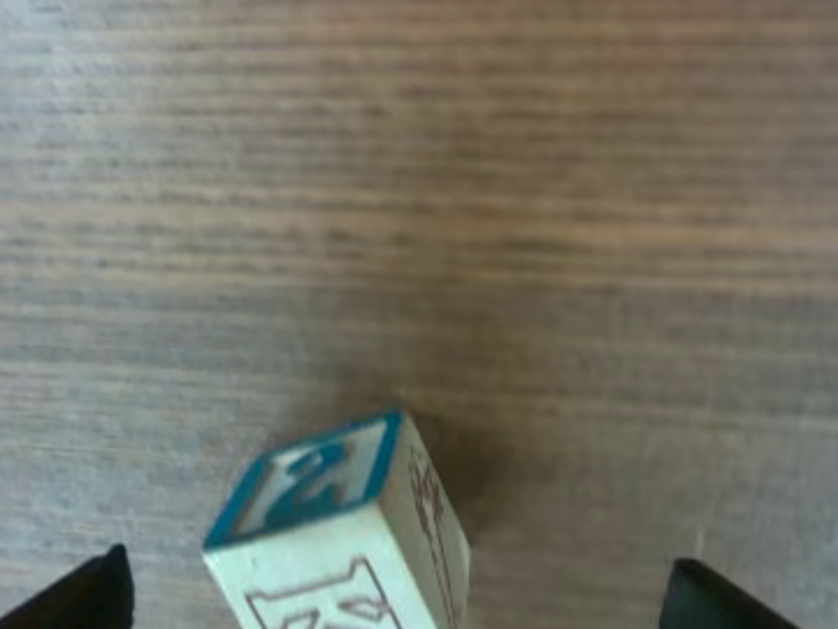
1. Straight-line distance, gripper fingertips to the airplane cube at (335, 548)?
I estimate 1.0 cm.
